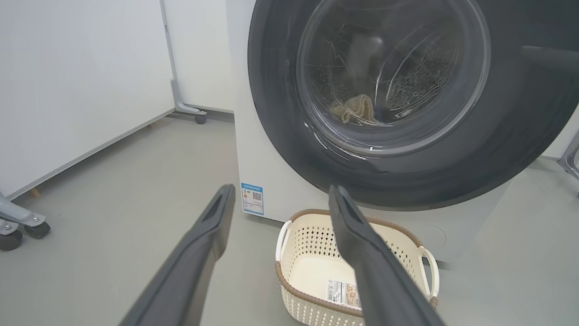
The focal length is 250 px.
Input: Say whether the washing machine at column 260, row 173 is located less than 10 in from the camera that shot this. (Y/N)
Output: N
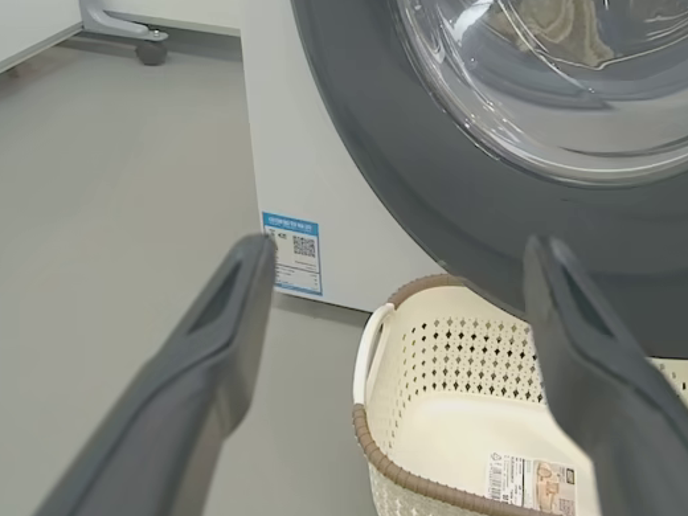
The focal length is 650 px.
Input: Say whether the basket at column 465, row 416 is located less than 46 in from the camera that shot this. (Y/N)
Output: Y
